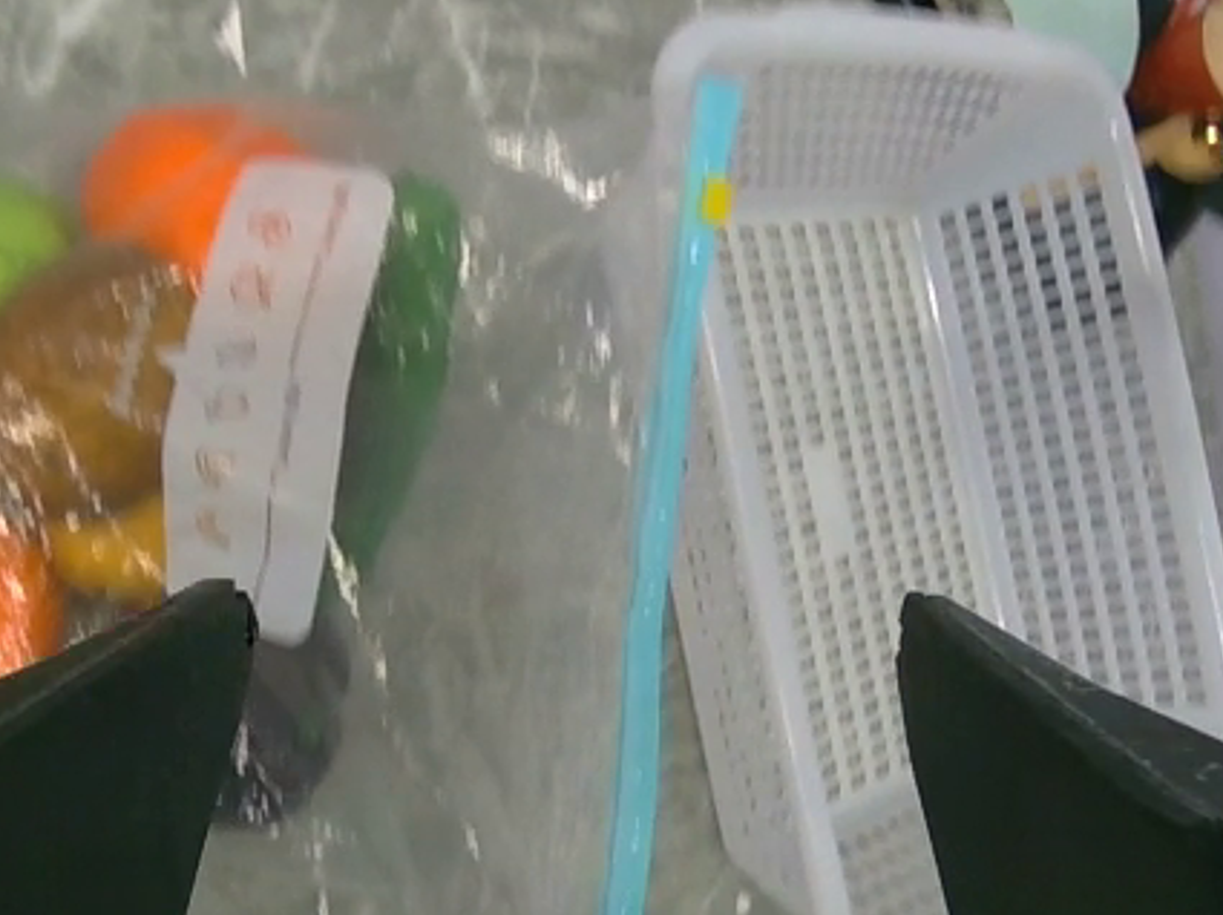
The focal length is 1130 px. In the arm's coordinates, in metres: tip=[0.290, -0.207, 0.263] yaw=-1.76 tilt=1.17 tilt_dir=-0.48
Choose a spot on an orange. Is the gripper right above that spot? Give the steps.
Orange: pixel (165, 171)
Spot straight below the gripper: (153, 659)
Gap right in the image ~ -0.026 m
Gap up in the image ~ 0.121 m
Image right, in the arm's axes = (cos(yaw), sin(yaw)) = (cos(-1.76), sin(-1.76)) = (-0.188, -0.982)
Image up, in the arm's axes = (-sin(yaw), cos(yaw)) = (0.982, -0.188)
Move = gap right * image right + gap up * image up = -0.026 * (-0.188, -0.982) + 0.121 * (0.982, -0.188) = (0.124, 0.003) m
New position = tip + move = (0.290, -0.207) + (0.124, 0.003) = (0.414, -0.204) m
Length of the move = sqrt(0.124**2 + 0.003**2) = 0.124 m
Lined up (within 0.02 m)? 0.124 >= 0.02, so no
